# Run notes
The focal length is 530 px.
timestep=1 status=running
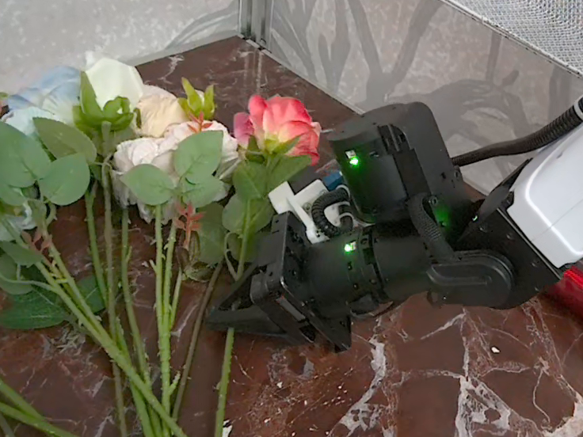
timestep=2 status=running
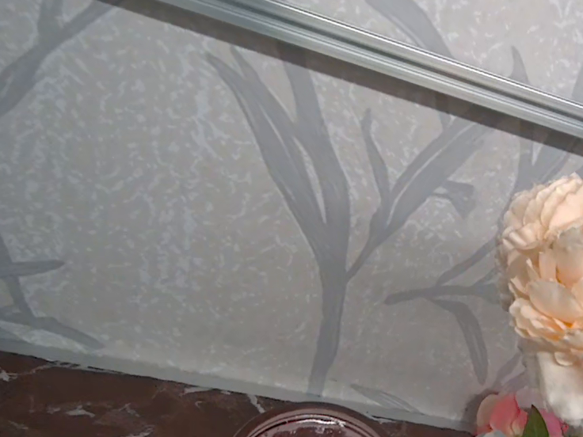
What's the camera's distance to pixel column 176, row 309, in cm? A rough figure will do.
68 centimeters
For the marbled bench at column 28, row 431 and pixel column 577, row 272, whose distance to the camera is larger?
the marbled bench at column 28, row 431
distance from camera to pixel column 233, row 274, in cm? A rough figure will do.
65 centimeters
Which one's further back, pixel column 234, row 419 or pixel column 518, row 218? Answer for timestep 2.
pixel column 234, row 419
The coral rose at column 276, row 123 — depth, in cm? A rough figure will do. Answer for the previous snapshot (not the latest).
51 centimeters
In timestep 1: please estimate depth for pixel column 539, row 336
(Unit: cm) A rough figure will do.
49 centimeters
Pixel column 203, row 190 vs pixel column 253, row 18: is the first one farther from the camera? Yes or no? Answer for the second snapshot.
yes
